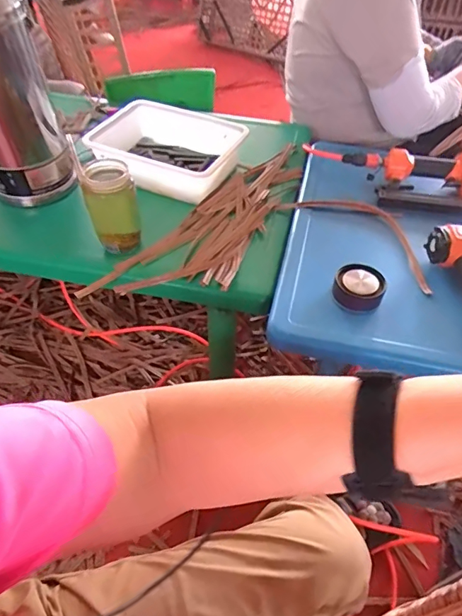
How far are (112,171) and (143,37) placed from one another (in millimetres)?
1768

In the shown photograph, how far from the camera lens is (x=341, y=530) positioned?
45.8 centimetres

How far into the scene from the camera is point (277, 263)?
743mm

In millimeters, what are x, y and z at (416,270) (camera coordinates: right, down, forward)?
(297, -58, 720)

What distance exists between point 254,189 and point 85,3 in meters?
0.686

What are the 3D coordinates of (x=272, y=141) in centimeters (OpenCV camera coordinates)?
(9.6, -37.2, 105.4)

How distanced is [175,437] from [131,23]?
98.94 inches

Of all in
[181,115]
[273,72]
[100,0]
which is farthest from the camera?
[273,72]

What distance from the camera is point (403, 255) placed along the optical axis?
738 millimetres

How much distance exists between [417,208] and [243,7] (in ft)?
6.533

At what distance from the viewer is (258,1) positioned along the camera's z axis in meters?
2.332

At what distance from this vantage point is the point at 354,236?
76.9 cm

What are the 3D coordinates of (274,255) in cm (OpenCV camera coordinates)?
(7.3, -8.4, 75.7)

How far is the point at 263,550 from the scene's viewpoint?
44.0 centimetres

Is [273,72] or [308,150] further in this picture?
[273,72]

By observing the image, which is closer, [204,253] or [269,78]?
[204,253]

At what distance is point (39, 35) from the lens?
1355mm

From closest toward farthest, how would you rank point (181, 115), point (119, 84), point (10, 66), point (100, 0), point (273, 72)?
point (10, 66), point (181, 115), point (119, 84), point (100, 0), point (273, 72)

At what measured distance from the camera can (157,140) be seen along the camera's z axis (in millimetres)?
950

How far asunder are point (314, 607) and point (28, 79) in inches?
35.98

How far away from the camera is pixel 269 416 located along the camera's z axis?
0.826 feet

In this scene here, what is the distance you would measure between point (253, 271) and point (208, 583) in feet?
1.479

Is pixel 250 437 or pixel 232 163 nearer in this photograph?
pixel 250 437
